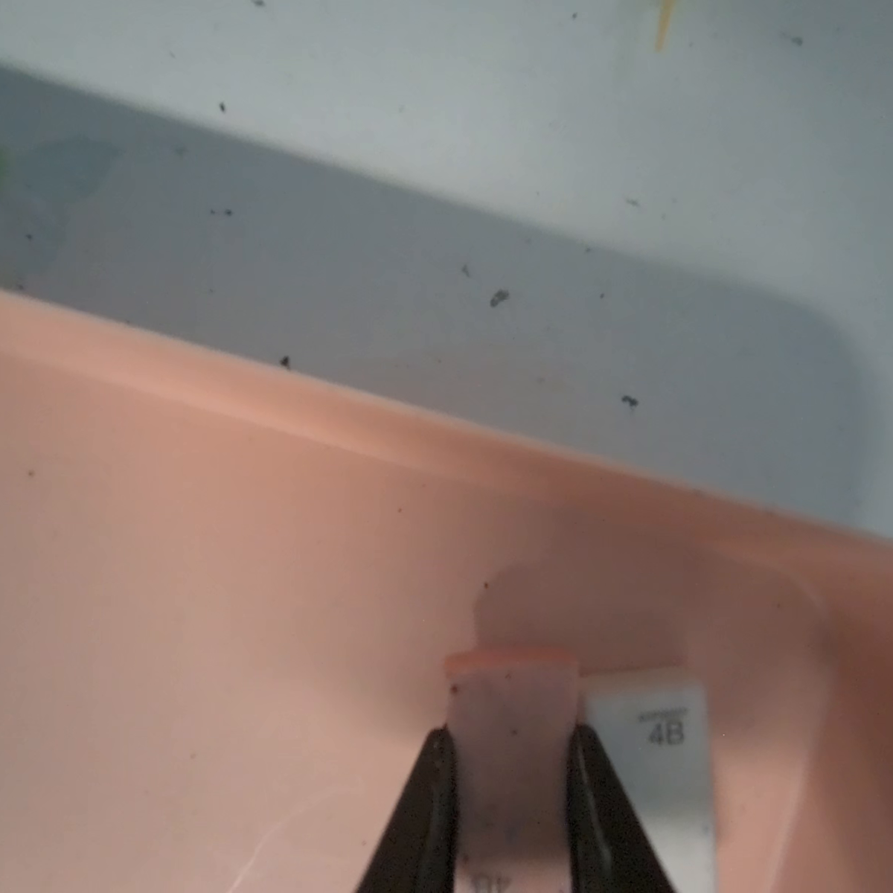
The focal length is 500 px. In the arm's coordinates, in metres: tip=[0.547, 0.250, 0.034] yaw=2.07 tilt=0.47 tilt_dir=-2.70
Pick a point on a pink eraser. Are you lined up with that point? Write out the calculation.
Pink eraser: pixel (510, 686)
Where the gripper would land: (500, 747)
Gap right in the picture: about 0.001 m
Gap up in the picture: about 0.013 m
Picture right, in the arm's axes = (cos(yaw), sin(yaw)) = (cos(2.07), sin(2.07)) = (-0.479, 0.878)
Picture up, in the arm's axes = (-sin(yaw), cos(yaw)) = (-0.878, -0.479)
Move = gap right * picture right + gap up * picture up = 0.001 * (-0.479, 0.878) + 0.013 * (-0.878, -0.479) = (-0.012, -0.005) m
Target = tip + move = (0.547, 0.250) + (-0.012, -0.005) = (0.535, 0.245) m
Length of the move = sqrt((-0.012)^2 + (-0.005)^2) = 0.013 m
Lined up (within 0.02 m)? 0.013 < 0.02, so yes
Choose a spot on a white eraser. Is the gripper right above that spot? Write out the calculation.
White eraser: pixel (644, 711)
Where the gripper would land: (500, 747)
Gap right in the picture: about 0.028 m
Gap up in the picture: about 0.007 m
Picture right, in the arm's axes = (cos(yaw), sin(yaw)) = (cos(2.07), sin(2.07)) = (-0.479, 0.878)
Picture up, in the arm's axes = (-sin(yaw), cos(yaw)) = (-0.878, -0.479)
Move = gap right * picture right + gap up * picture up = 0.028 * (-0.479, 0.878) + 0.007 * (-0.878, -0.479) = (-0.020, 0.021) m
Target = tip + move = (0.547, 0.250) + (-0.020, 0.021) = (0.527, 0.271) m
Length of the move = sqrt((-0.020)^2 + 0.021^2) = 0.029 m
Lined up (within 0.02 m)? 0.029 >= 0.02, so no
